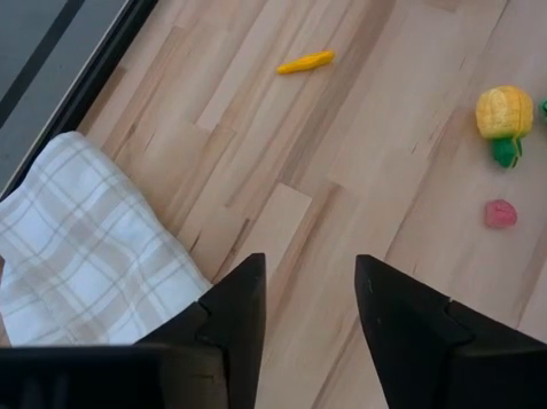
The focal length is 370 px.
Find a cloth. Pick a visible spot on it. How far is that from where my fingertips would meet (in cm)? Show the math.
Where the fingertips would meet: pixel (312, 274), depth ≈ 11.0 cm
Cloth: pixel (80, 252), depth ≈ 36.8 cm
Ahead = object depth − fingertip depth = 36.8 − 11.0 = 25.8 cm
Right of the fingertips ≈ -20.6 cm
Down from the fingertips ≈ 2.4 cm
Distance = √(ahead² + right² + down²) = √(25.8² + (-20.6)² + 2.4²) = 33.1 cm
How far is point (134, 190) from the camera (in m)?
0.378
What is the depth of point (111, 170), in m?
0.373
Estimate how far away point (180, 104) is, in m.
0.436
